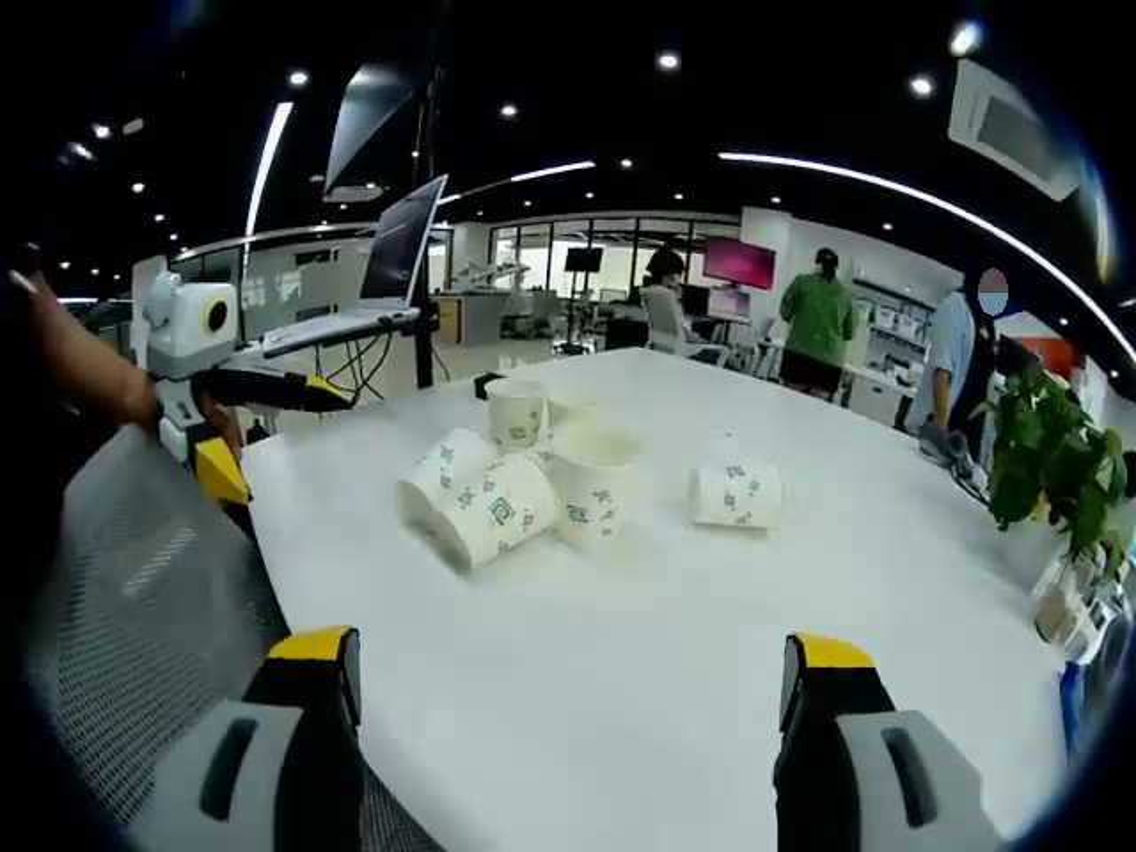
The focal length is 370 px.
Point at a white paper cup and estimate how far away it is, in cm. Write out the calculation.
Location: (506, 504)
Opposite edges: (471, 479), (516, 545)
Size in the image = √((516 - 471)² + (545 - 479)²) = 80 px
Actual size ≈ 6.0 cm
Depth = focal length · actual size / size in the image = 370 · 6.0 / 80 = 27.8 cm
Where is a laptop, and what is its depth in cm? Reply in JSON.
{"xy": [403, 222], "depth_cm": 55.8}
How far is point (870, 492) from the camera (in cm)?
42.9
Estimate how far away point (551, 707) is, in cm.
17.7
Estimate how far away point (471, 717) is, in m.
0.164
